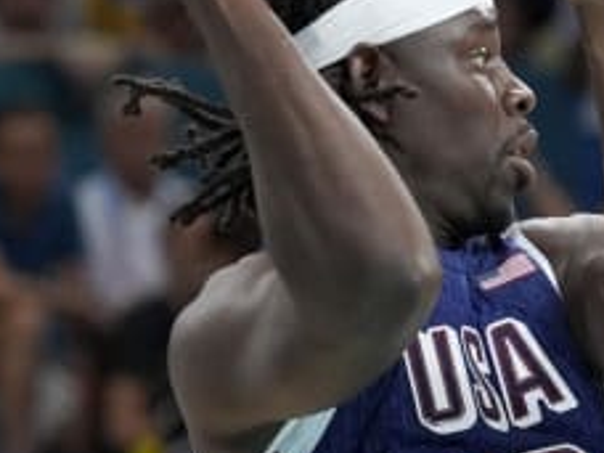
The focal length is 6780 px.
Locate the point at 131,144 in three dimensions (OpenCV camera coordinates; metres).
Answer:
(-0.55, -0.27, 22.01)

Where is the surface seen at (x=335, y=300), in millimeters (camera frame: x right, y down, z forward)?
(37, 84, 7656)

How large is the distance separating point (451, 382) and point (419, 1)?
51cm

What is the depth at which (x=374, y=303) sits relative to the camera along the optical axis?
302 inches

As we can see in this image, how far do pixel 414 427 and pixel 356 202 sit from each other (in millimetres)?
749

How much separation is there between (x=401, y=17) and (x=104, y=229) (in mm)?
13808

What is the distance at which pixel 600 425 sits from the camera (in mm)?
8520

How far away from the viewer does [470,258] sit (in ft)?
28.4

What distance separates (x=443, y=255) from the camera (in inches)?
339

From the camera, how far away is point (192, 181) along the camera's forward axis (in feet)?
77.2

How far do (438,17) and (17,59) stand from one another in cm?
1459

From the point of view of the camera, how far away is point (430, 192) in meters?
8.54

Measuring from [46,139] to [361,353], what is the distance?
14.5 meters

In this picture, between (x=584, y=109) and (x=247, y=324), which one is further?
(x=584, y=109)

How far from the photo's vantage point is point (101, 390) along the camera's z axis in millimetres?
20864

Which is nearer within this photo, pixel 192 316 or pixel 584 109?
pixel 192 316

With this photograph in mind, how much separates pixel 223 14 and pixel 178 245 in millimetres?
13315

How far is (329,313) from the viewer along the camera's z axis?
7.68m

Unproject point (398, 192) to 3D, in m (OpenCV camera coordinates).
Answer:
(0.11, -0.04, 7.71)

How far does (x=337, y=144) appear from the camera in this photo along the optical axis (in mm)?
7615

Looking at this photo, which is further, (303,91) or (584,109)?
(584,109)
